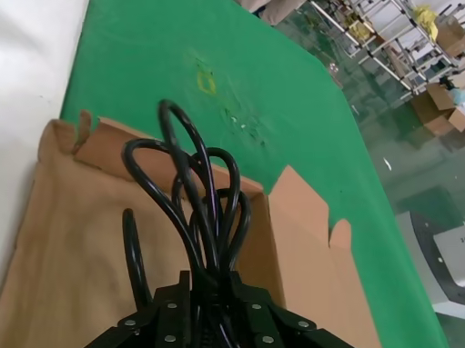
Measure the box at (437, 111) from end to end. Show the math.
Actual span: about 58.7 cm
Edges: (422, 92), (452, 128)
Span in pixels = sqrt((452 - 422)^2 + (128 - 92)^2) = 47 px
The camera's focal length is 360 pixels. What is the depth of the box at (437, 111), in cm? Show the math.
Distance from the camera = focal length * actual span / span in pixels = 360 * 58.7 / 47 = 449.6 cm
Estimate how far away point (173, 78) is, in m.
0.447
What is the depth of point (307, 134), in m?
0.590
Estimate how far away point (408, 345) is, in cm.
45.1
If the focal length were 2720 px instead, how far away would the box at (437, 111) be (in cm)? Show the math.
Distance from the camera = focal length * actual span / span in pixels = 2720 * 58.7 / 47 = 3397.1 cm
